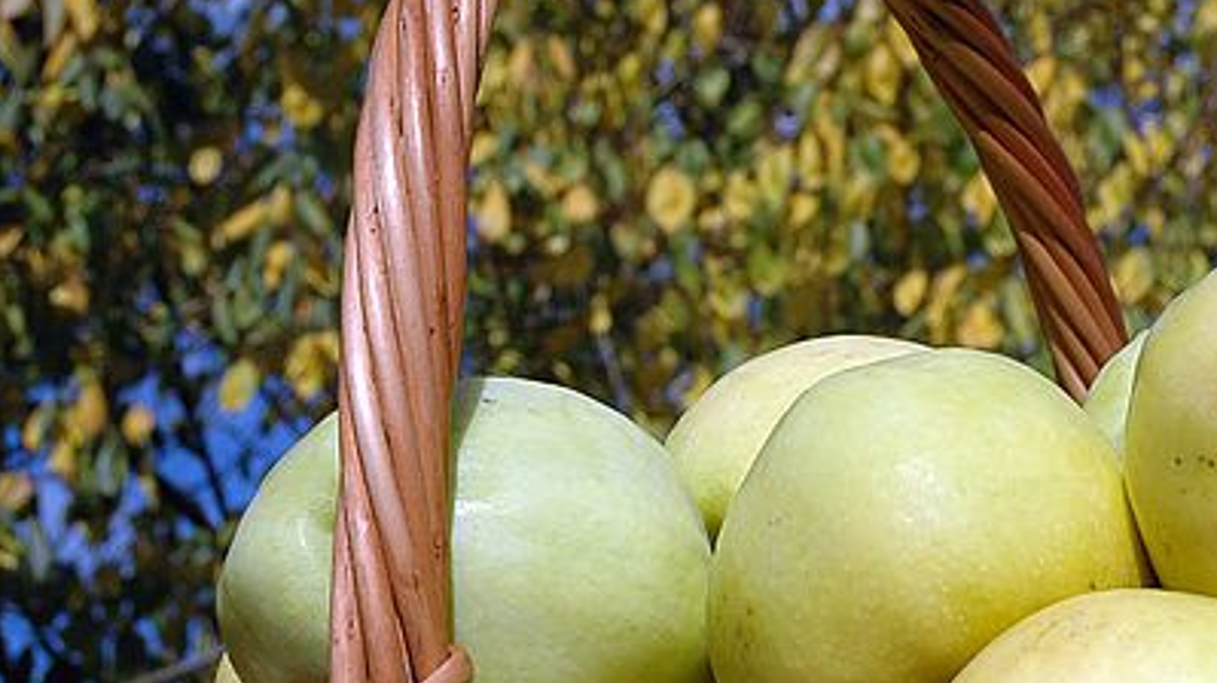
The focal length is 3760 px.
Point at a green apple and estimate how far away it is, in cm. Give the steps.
Location: (516, 590)
Endpoints: (230, 553), (700, 614)
Apparent size = √((700 − 230)² + (614 − 553)²) = 474 px
Real size ≈ 8.5 cm
Depth = focal length × real size ÷ apparent size = 3760 × 8.5 ÷ 474 = 67.4 cm
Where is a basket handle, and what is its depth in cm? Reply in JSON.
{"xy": [419, 336], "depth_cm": 61.1}
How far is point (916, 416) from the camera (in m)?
0.661
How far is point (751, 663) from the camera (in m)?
0.665
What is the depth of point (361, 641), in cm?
59.6
